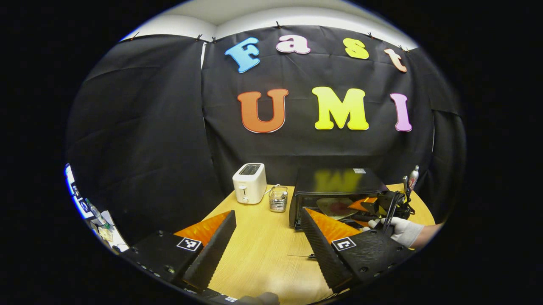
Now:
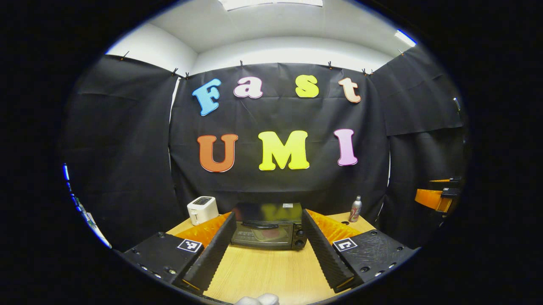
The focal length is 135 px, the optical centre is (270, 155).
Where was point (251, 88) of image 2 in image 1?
[296, 45]
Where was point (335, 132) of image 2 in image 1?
[391, 95]
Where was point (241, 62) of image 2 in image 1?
[277, 23]
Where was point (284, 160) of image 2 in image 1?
[343, 119]
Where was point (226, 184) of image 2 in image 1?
[276, 146]
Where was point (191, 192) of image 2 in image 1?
[232, 160]
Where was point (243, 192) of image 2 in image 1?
[297, 157]
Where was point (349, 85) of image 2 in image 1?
[394, 55]
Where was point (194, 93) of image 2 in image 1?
[227, 52]
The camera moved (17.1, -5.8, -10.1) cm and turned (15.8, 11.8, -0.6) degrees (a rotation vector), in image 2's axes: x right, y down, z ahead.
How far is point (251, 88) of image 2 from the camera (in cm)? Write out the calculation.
Match in image 1: (296, 45)
Lens distortion: too large to triangulate
Estimated depth ≈ 88.4 cm
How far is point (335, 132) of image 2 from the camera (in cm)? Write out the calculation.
Match in image 1: (391, 95)
Lens distortion: too large to triangulate
Estimated depth ≈ 82.8 cm
